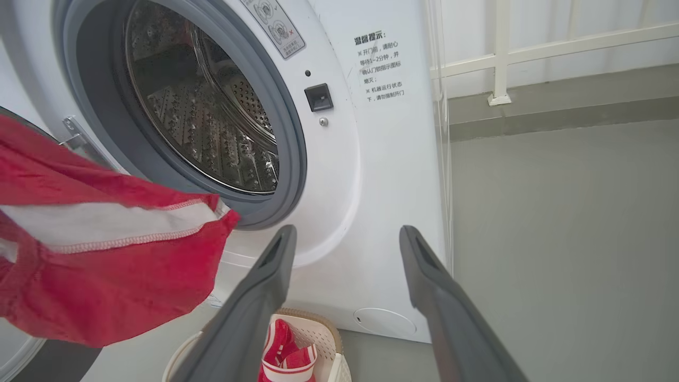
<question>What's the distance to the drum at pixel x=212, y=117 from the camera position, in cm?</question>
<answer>About 59.5 cm</answer>
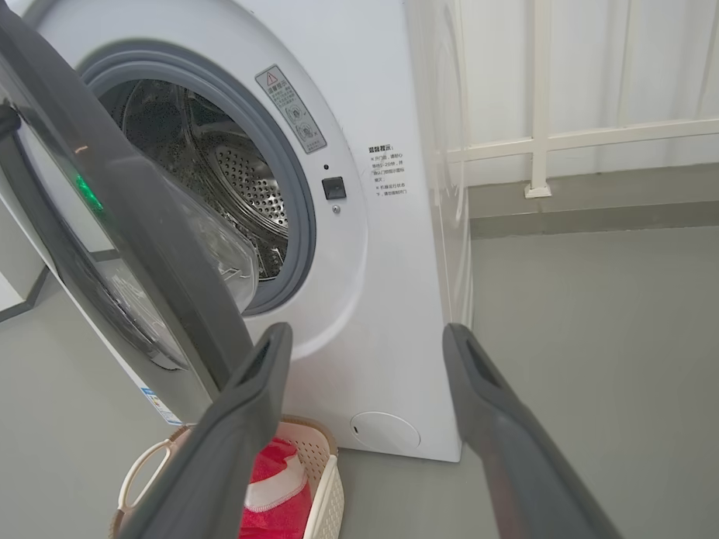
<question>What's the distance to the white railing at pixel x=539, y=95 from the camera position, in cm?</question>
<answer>About 93.6 cm</answer>
